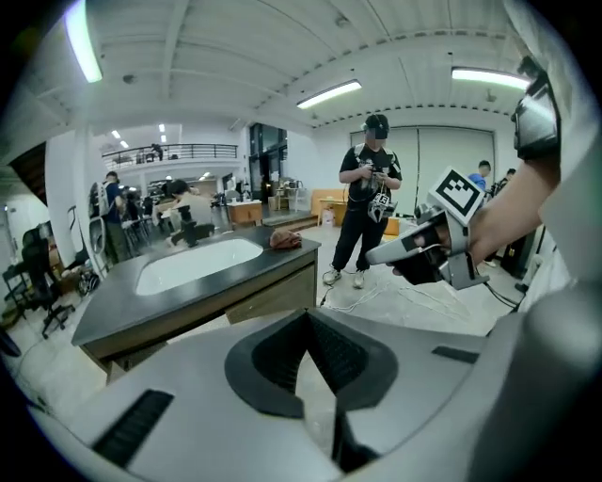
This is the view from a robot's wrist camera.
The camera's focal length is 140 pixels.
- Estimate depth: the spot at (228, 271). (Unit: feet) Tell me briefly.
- Estimated at 1.2 ft.
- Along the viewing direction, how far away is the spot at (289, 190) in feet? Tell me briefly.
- The camera is 14.1 ft from the spot at (289, 190).
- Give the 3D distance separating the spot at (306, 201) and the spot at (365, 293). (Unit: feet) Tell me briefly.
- I'd say 11.4 ft.
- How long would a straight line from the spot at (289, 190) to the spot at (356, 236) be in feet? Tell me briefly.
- Estimated: 11.6 ft.
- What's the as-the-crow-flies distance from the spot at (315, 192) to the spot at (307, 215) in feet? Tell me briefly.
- roughly 2.5 ft
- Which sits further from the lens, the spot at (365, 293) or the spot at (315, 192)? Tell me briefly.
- The more distant is the spot at (315, 192).
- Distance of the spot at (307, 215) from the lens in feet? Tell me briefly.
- That's 12.5 ft.
